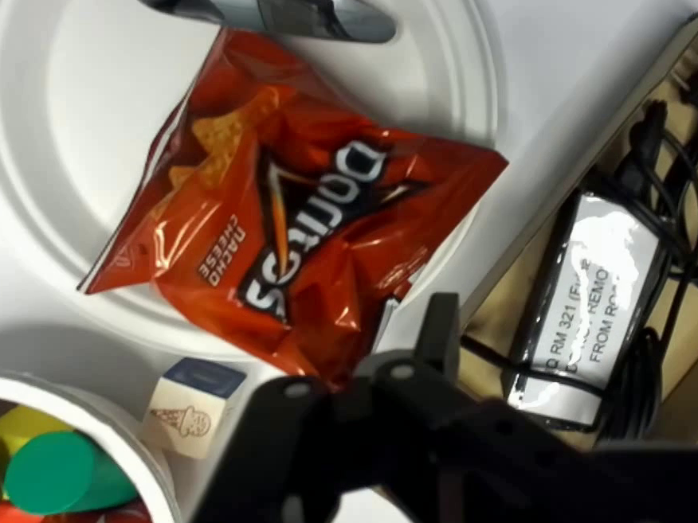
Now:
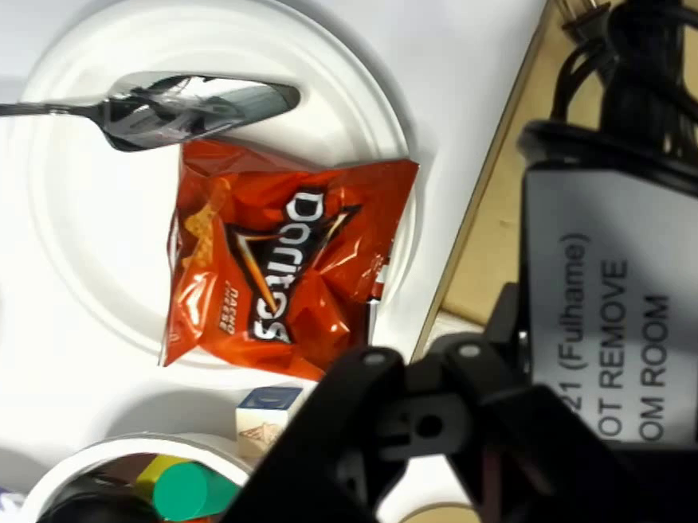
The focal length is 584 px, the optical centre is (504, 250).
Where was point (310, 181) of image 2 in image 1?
[373, 134]
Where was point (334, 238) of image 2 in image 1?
[381, 211]
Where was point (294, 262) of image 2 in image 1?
[329, 223]
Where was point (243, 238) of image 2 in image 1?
[276, 171]
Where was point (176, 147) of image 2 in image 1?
[216, 30]
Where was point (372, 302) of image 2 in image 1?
[390, 301]
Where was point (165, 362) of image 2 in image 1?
[89, 288]
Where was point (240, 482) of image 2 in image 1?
[139, 481]
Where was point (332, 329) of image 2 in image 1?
[339, 321]
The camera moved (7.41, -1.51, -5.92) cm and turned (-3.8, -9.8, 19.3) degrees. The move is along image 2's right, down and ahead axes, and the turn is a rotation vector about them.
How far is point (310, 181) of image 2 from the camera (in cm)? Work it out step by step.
Match in image 1: (373, 134)
Lens distortion: small
With the camera's turn undone = (373, 134) rotated by (3.8, 9.8, -19.3) degrees = (436, 131)
Parallax in x = 436 - 310 = 126 px
Pixels from centre = 436 - 504 = -68 px
Depth = (focal length × move right - pixels from centre × move ahead) / parallax = (584 × 7.41 - (-68) × (-5.92)) / 126 = (4327.44 - 402.56) / 126 = 3924.88 / 126 = 31.1 cm
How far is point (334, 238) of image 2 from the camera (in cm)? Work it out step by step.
Match in image 1: (381, 211)
Lens distortion: small
With the camera's turn undone = (381, 211) rotated by (3.8, 9.8, -19.3) degrees = (468, 200)
Parallax in x = 468 - 334 = 134 px
Pixels from centre = 468 - 504 = -36 px
Depth = (focal length × move right - pixels from centre × move ahead) / parallax = (584 × 7.41 - (-36) × (-5.92)) / 134 = (4327.44 - 213.12) / 134 = 4114.32 / 134 = 30.7 cm
